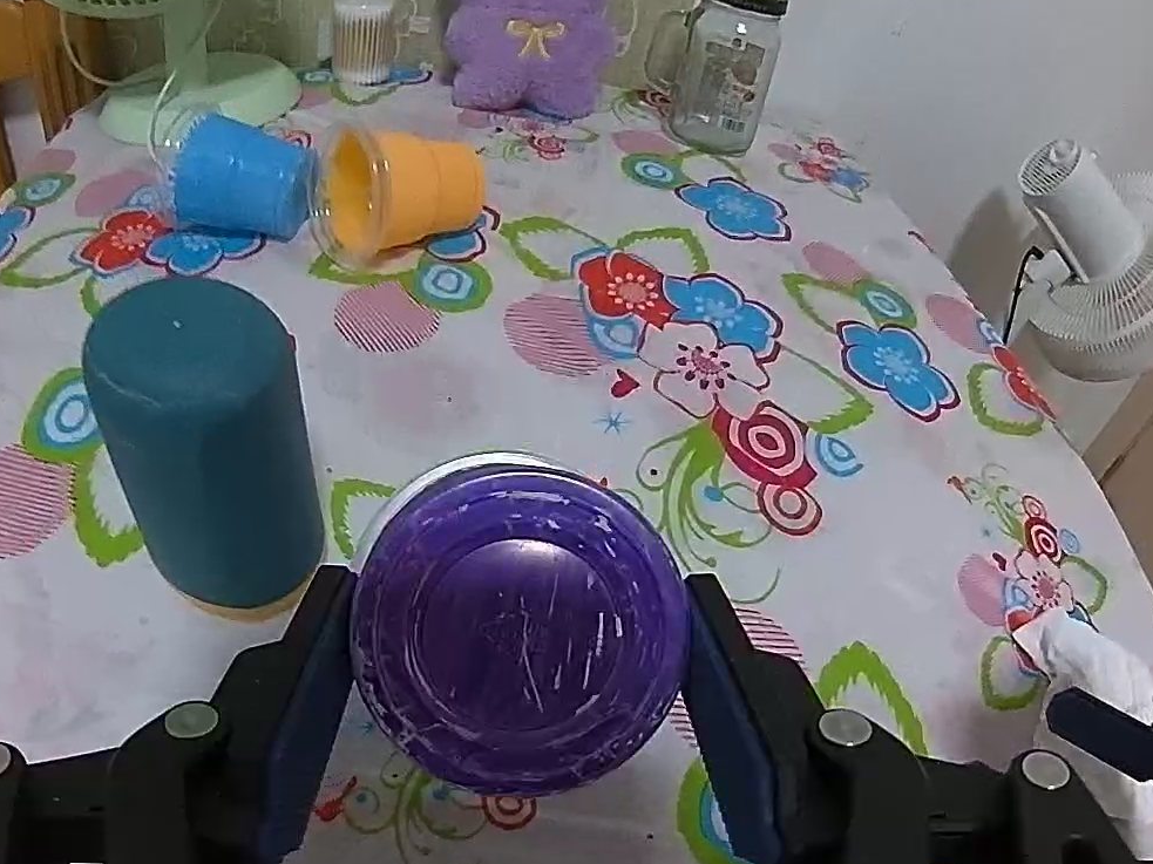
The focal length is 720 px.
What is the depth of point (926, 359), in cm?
38.7
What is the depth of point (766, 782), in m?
0.071
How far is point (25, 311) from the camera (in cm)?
33.0
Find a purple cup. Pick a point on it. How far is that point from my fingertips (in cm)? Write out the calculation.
Where the fingertips would meet: at (507, 582), depth ≈ 13.1 cm
Purple cup: at (516, 634), depth ≈ 9.9 cm
Forward = object depth - fingertip depth = 9.9 - 13.1 = -3.2 cm
Right of the fingertips ≈ 0.1 cm
Down from the fingertips ≈ -0.1 cm
Distance = √(forward² + right² + down²) = √((-3.2)² + 0.1² + (-0.1)²) = 3.2 cm
